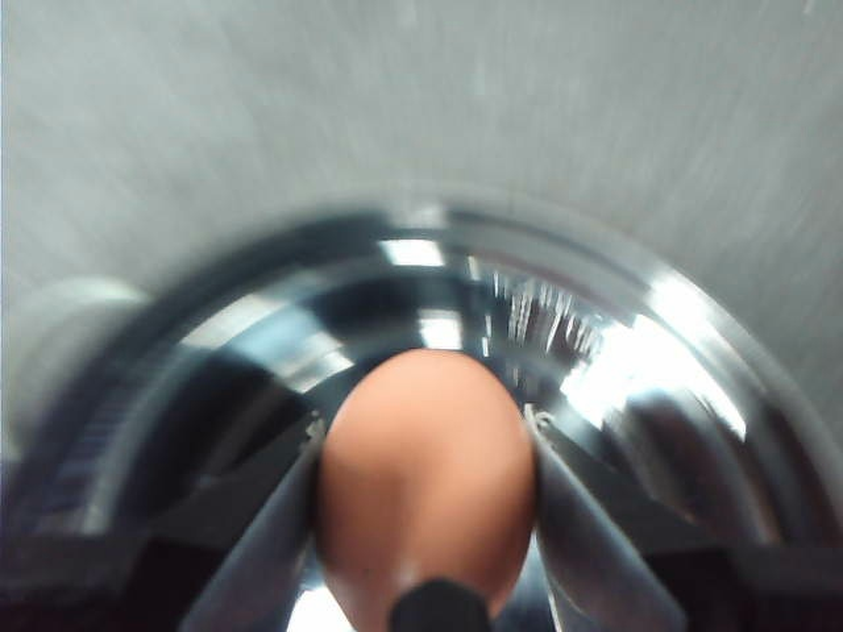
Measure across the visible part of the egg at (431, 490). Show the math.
Actual size ≈ 4.2 cm
Opposite edges: (316, 490), (534, 490)
Apparent size = 534 − 316 = 218 px
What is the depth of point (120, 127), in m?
0.39
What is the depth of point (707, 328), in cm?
16.8
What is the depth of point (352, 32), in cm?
40.0
